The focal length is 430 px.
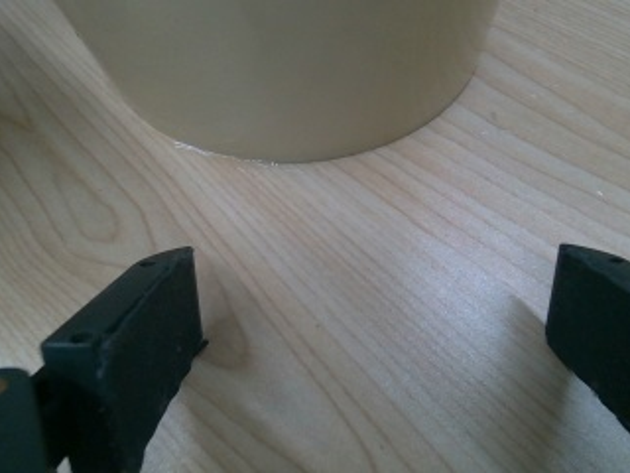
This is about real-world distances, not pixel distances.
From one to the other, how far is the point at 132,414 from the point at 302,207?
0.224ft

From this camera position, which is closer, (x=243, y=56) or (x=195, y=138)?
(x=243, y=56)

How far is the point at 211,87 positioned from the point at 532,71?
10.6cm

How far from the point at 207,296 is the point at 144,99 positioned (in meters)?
0.058

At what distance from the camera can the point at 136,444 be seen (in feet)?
0.209

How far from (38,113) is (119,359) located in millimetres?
115

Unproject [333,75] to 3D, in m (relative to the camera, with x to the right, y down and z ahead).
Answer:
(0.004, -0.037, 0.099)

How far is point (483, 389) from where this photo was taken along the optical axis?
3.64 inches

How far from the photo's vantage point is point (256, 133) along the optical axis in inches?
4.52

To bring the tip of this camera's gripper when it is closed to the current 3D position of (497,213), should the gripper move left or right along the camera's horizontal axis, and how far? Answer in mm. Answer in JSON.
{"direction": "right", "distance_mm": 35}

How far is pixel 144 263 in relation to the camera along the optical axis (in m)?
0.078

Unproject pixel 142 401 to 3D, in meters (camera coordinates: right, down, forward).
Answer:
(-0.026, 0.025, 0.066)

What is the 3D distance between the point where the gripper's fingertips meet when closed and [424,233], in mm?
16

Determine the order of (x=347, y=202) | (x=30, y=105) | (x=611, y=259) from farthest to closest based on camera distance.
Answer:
1. (x=30, y=105)
2. (x=347, y=202)
3. (x=611, y=259)

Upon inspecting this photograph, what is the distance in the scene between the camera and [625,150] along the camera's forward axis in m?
0.122

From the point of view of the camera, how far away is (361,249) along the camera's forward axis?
0.111 m

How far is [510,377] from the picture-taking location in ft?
0.306

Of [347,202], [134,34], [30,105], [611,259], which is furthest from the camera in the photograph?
[30,105]

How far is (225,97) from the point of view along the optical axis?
10.5 centimetres

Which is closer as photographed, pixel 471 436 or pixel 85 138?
pixel 471 436

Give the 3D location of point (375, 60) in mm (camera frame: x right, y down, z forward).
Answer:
(14, -41, 98)

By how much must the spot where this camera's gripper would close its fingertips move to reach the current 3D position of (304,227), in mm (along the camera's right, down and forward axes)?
(-17, -9, 3)

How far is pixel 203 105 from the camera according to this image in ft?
0.359

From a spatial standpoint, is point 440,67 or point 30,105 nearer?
point 440,67

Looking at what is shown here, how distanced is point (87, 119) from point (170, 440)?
101 millimetres

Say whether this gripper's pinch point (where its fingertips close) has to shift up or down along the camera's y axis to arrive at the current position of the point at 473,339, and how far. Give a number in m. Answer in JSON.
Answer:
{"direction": "down", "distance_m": 0.018}

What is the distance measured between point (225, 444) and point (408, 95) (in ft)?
0.312
